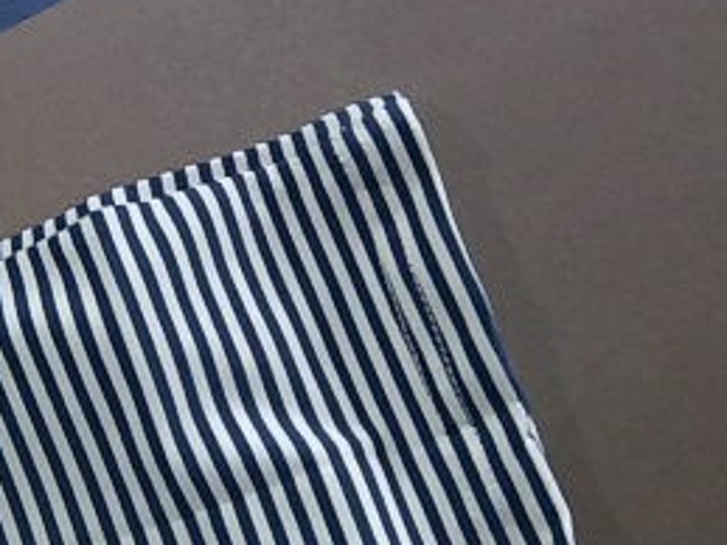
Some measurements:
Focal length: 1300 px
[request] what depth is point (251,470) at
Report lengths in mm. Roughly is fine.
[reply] 289 millimetres.
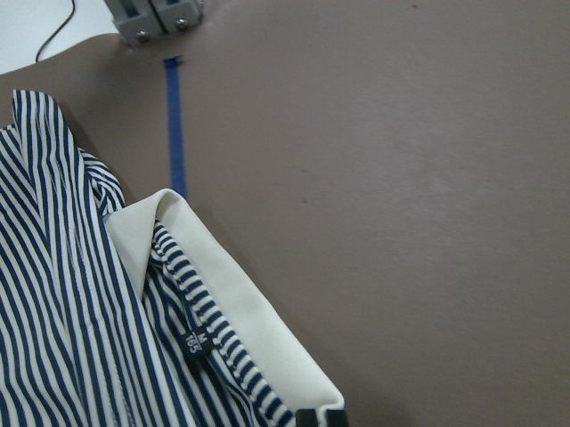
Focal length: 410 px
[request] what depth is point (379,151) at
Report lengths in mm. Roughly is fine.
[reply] 243 millimetres.
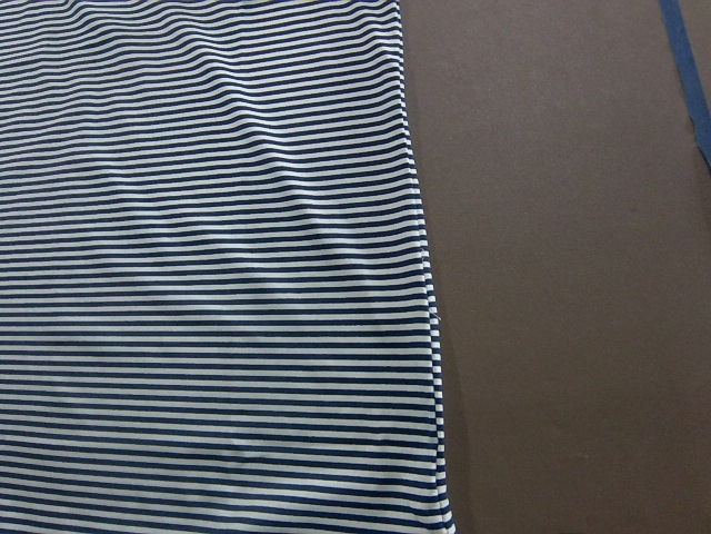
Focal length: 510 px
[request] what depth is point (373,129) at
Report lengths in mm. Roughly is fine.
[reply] 313 millimetres.
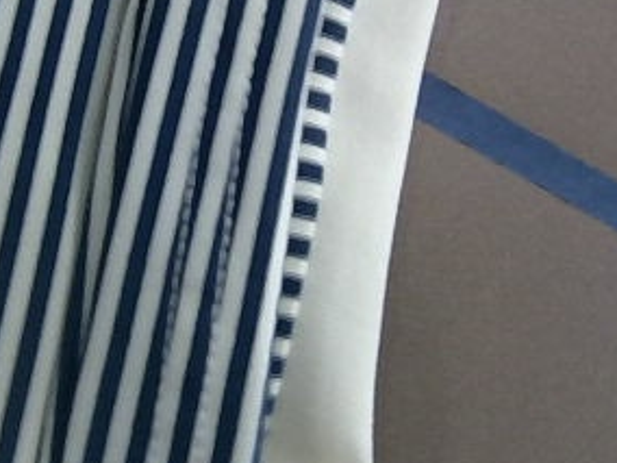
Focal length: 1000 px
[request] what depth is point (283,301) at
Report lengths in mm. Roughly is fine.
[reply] 169 millimetres.
